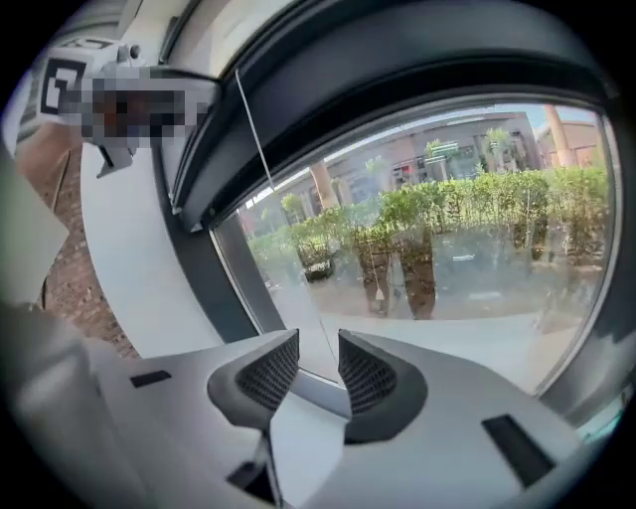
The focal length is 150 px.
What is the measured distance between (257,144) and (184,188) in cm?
24.4

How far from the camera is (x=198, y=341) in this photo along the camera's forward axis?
375 millimetres

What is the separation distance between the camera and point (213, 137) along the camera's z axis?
0.14 m

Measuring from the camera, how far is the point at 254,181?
21.4 cm

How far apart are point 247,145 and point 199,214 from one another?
209mm

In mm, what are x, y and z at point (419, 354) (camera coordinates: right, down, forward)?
(54, 52, 61)

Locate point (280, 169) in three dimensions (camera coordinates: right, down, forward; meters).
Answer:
(-0.053, -0.124, 0.196)

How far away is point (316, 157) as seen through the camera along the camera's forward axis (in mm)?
184

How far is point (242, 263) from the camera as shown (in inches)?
19.28

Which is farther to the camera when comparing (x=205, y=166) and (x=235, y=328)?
(x=235, y=328)

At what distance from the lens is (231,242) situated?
460mm

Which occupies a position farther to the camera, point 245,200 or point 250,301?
point 250,301

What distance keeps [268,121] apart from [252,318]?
561 millimetres

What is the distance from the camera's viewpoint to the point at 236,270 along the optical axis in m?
0.47

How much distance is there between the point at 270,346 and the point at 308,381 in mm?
550

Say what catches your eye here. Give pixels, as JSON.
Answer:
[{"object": "thin cord", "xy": [253, 130]}]

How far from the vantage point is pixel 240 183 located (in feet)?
0.74

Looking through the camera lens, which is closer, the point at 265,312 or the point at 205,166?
the point at 205,166
